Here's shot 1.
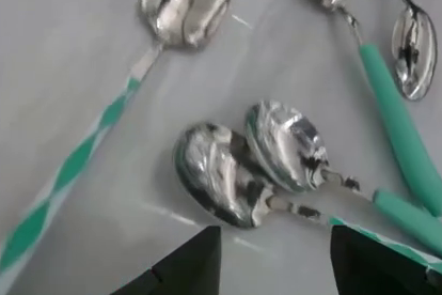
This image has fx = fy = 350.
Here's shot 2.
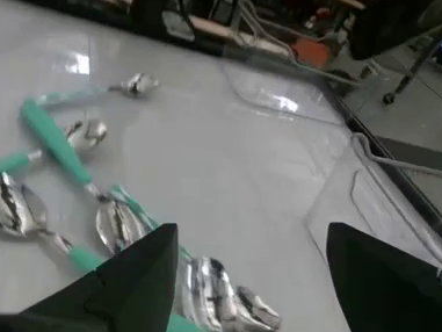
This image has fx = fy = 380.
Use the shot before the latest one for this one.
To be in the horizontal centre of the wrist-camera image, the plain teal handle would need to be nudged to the left.
